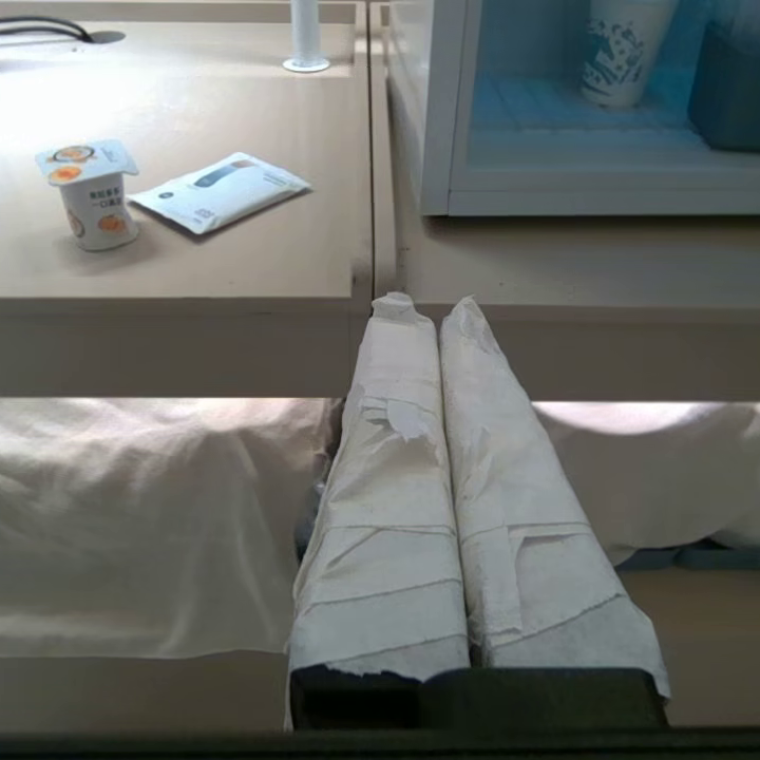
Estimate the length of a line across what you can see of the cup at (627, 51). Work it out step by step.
Actual span ≈ 6.0 cm
Edges: (586, 47), (658, 55)
Span in the image = √((658 - 586)² + (55 - 47)²) = 72 px
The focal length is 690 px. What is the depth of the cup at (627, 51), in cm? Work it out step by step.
Depth = focal length × actual span / span in the image = 690 × 6.0 / 72 = 57.5 cm
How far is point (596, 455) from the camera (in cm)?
76.1
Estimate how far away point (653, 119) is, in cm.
58.3
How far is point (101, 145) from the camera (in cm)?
51.5
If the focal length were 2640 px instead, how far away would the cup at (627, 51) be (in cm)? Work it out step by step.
Depth = focal length × actual span / span in the image = 2640 × 6.0 / 72 = 220.0 cm
